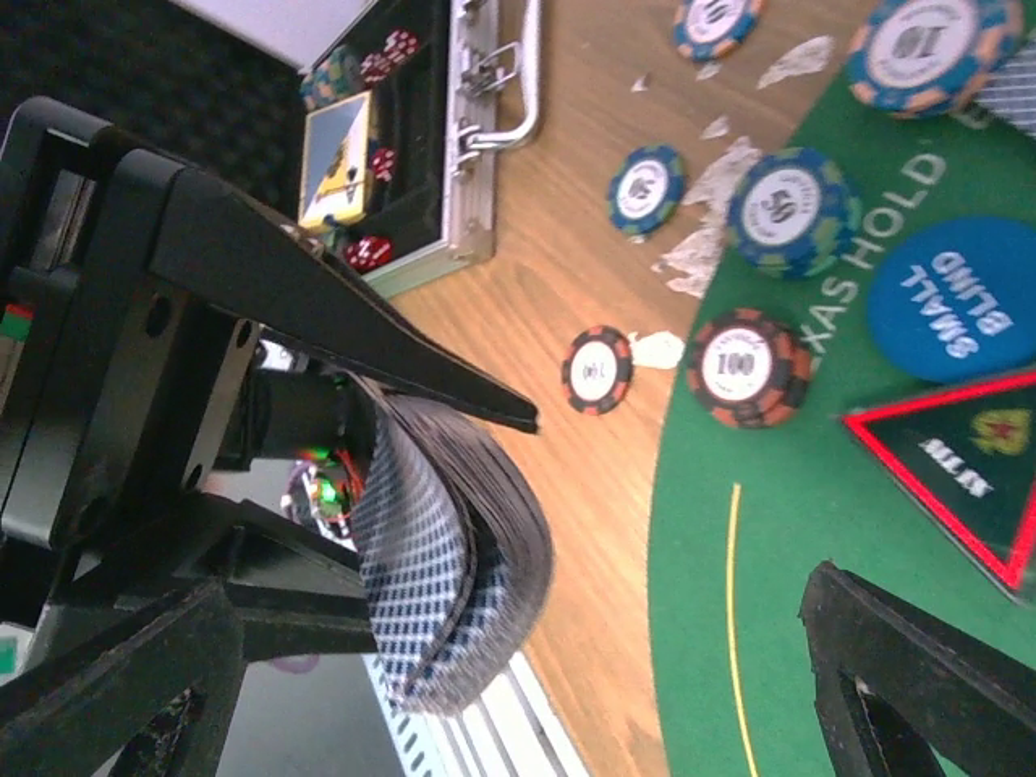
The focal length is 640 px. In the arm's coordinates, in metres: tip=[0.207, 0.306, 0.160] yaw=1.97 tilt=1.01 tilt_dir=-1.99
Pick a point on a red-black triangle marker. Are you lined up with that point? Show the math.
Red-black triangle marker: pixel (959, 445)
Where the gripper would land, going straight down: (878, 562)
Gap right in the picture: about 0.028 m
Gap up in the picture: about 0.032 m
Picture right, in the arm's axes = (cos(yaw), sin(yaw)) = (cos(1.97), sin(1.97)) = (-0.389, 0.921)
Picture up, in the arm's axes = (-sin(yaw), cos(yaw)) = (-0.921, -0.389)
Move = gap right * picture right + gap up * picture up = 0.028 * (-0.389, 0.921) + 0.032 * (-0.921, -0.389) = (-0.040, 0.013) m
Goal = tip + move = (0.207, 0.306) + (-0.040, 0.013) = (0.167, 0.319) m
Distance to move = sqrt((-0.040)^2 + 0.013^2) = 0.042 m
Lined up (within 0.02 m)? 0.042 >= 0.02, so no
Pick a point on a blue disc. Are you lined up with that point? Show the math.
Blue disc: pixel (951, 311)
Where the gripper would land, going straight down: (878, 562)
Gap right in the picture: about 0.030 m
Gap up in the picture: about 0.071 m
Picture right, in the arm's axes = (cos(yaw), sin(yaw)) = (cos(1.97), sin(1.97)) = (-0.389, 0.921)
Picture up, in the arm's axes = (-sin(yaw), cos(yaw)) = (-0.921, -0.389)
Move = gap right * picture right + gap up * picture up = 0.030 * (-0.389, 0.921) + 0.071 * (-0.921, -0.389) = (-0.077, 0.000) m
Goal = tip + move = (0.207, 0.306) + (-0.077, 0.000) = (0.130, 0.306) m
Distance to move = sqrt((-0.077)^2 + 0.000^2) = 0.077 m
Lined up (within 0.02 m)? 0.077 >= 0.02, so no
